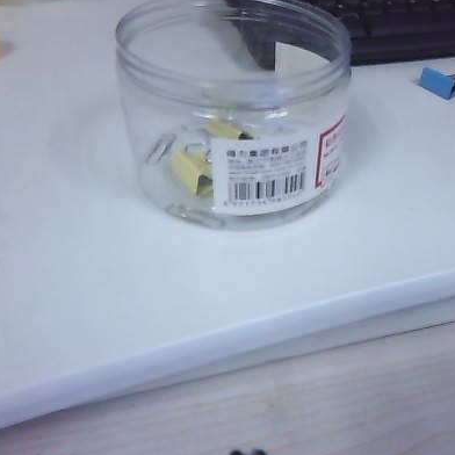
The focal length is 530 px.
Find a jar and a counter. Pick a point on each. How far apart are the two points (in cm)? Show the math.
Jar: at (232, 106), depth: about 19.4 cm
Counter: at (37, 277), depth: about 20.7 cm
Gap in the image plane: about 10.1 cm
Depth gap = 20.7 - 19.4 = 1.3 cm
Total distance = sqrt(gap in the image plane^2 + depth gap^2) = sqrt(10.1^2 + 1.3^2) = 10.2 cm
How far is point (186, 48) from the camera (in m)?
0.262
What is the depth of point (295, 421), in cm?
23.2
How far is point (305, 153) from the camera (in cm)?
21.6
